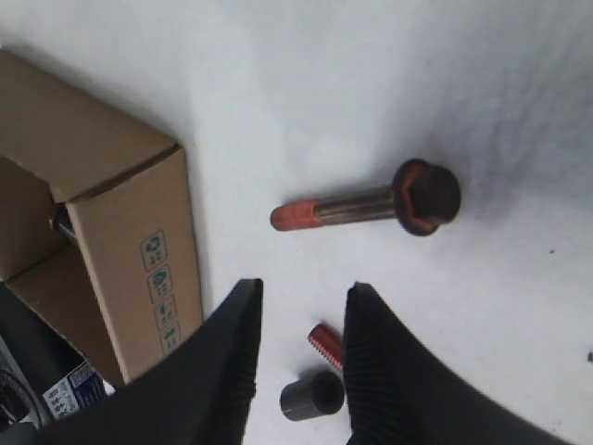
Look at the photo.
What distance separates the spot at pixel 531,197 from the camera?
Options: 11.8 cm | 3.0 cm | 5.9 cm
11.8 cm
how far away is the spot at pixel 218,77 from the camera in this shot
Options: 17.4 cm | 11.5 cm
17.4 cm
What's the depth of the spot at pixel 453,122 in this frame?
Options: 7.3 cm | 12.2 cm
12.2 cm
